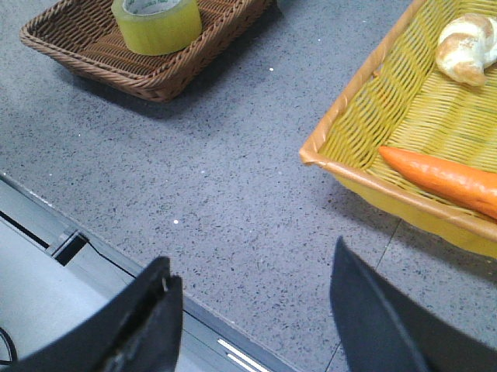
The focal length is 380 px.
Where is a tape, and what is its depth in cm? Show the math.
Pixel: (159, 27)
Edges: (119, 27), (201, 27)
Apparent size = 201 - 119 = 82 px
Physical size ≈ 10.6 cm
Distance = focal length * physical size / apparent size = 380 * 10.6 / 82 = 49.1 cm
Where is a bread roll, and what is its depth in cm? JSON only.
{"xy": [466, 48], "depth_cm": 39.4}
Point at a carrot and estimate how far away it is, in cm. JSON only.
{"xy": [443, 177], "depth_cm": 30.9}
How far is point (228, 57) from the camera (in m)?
0.52
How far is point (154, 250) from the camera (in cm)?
34.8
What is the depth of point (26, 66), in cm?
55.7
